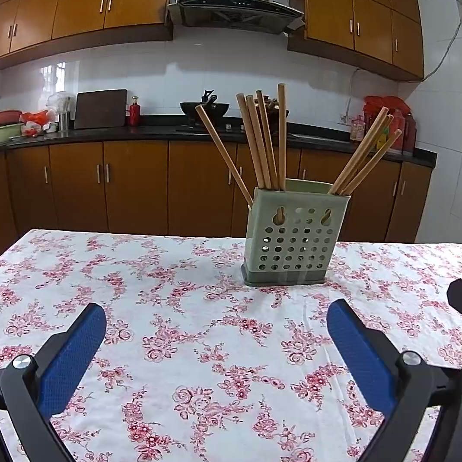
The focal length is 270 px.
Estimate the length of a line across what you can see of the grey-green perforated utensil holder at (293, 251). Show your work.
True size ≈ 15.5 cm
Edges: (288, 284), (302, 180)
Apparent size = sqrt((302 - 288)^2 + (284 - 180)^2) = 105 px
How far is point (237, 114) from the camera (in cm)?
186.9
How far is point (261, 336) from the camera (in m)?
0.282
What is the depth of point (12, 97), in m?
1.642
